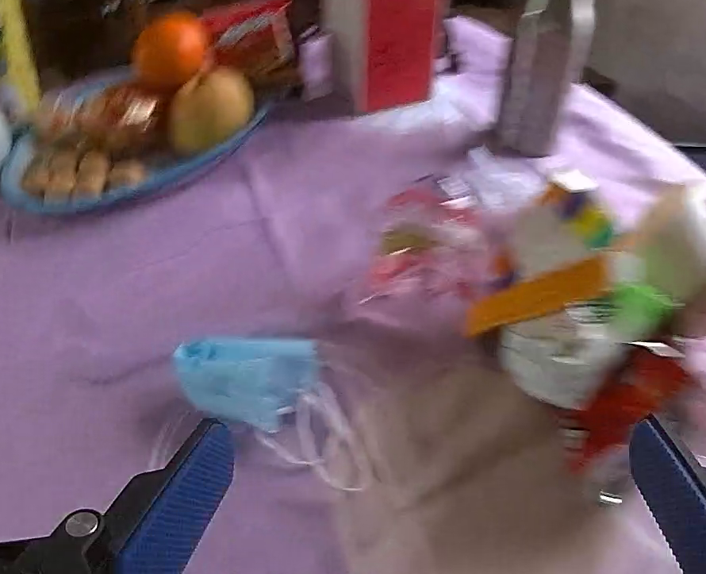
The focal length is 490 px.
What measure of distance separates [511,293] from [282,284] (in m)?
0.15

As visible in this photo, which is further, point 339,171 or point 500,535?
point 339,171

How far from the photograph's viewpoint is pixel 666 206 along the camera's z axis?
246 millimetres

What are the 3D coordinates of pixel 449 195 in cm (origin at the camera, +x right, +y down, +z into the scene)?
(5.5, -5.3, 27.4)

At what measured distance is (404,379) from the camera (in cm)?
26.2

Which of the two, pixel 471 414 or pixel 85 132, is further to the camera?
pixel 85 132

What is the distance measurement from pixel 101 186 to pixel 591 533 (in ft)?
1.41

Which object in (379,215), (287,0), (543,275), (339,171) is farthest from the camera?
(287,0)

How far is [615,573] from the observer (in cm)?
17.5

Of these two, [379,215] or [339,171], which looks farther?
[339,171]

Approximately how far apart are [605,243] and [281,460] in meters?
0.19

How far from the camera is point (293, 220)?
0.36m

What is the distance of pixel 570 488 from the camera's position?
209mm

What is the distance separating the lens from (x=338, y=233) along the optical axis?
1.143 feet

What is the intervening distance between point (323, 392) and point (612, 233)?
0.17m

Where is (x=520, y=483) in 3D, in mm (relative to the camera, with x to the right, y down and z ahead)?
(79, 96, 214)

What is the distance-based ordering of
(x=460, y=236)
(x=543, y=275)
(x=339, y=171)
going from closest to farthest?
(x=543, y=275)
(x=460, y=236)
(x=339, y=171)

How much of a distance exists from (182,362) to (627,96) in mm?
1449

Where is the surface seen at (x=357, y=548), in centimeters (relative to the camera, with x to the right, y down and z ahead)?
(-0.2, 11.7, 19.8)

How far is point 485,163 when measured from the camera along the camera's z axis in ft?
1.20

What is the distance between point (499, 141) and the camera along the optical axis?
43.3 cm

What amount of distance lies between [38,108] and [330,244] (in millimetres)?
427

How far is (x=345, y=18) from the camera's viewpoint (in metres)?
0.42
